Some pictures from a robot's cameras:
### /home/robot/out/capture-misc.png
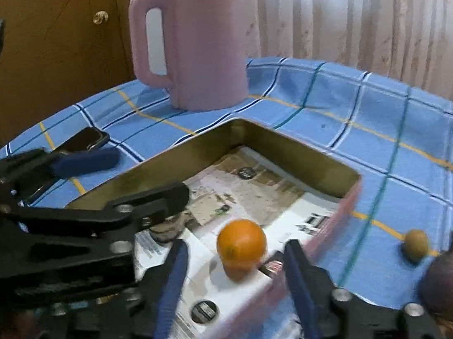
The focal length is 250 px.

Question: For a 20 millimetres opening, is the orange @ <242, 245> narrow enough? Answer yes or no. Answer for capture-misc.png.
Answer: no

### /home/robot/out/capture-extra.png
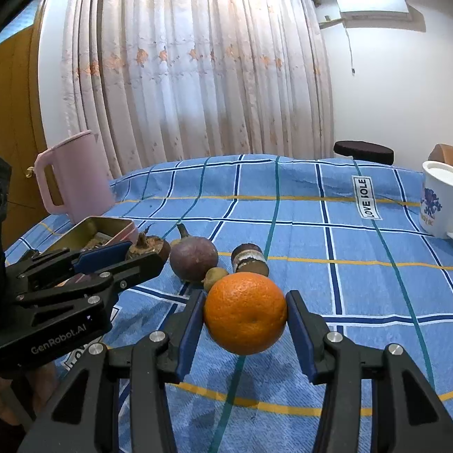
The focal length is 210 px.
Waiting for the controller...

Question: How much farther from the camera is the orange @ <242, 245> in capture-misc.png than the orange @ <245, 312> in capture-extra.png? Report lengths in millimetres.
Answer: 49 millimetres

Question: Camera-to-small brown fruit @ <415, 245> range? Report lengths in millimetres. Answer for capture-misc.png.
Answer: approximately 158 millimetres

